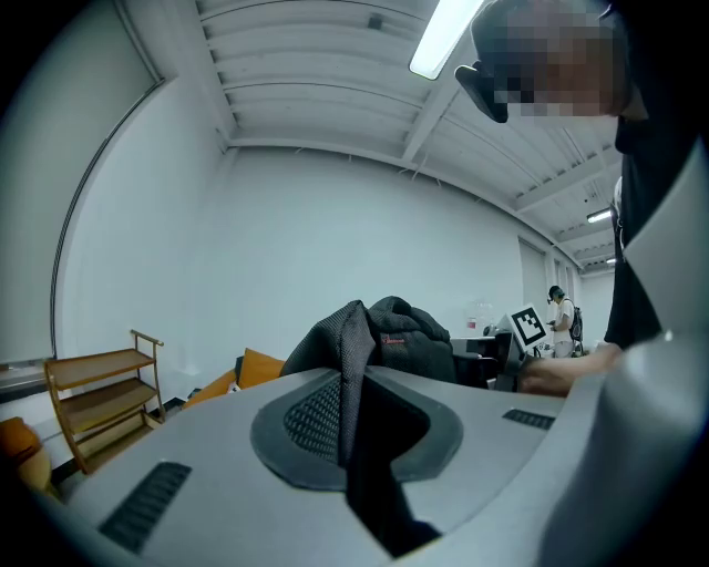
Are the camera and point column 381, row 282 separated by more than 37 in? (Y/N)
Y
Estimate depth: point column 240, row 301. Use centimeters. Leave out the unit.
112.5
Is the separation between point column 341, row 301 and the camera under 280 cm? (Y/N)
Y
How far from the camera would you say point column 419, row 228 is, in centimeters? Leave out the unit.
141.7
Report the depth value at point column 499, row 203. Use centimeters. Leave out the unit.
151.1
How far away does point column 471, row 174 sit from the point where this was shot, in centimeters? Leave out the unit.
139.9
